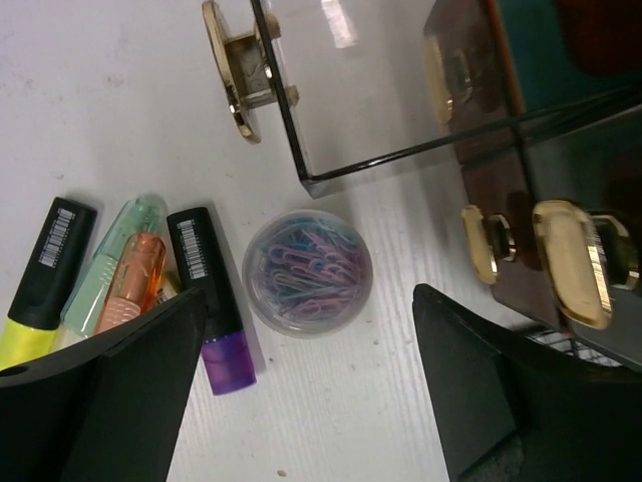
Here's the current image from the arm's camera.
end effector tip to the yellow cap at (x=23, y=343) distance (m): 0.181
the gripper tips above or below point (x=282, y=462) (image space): above
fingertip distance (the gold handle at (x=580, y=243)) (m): 0.089
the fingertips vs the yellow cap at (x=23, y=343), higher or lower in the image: higher
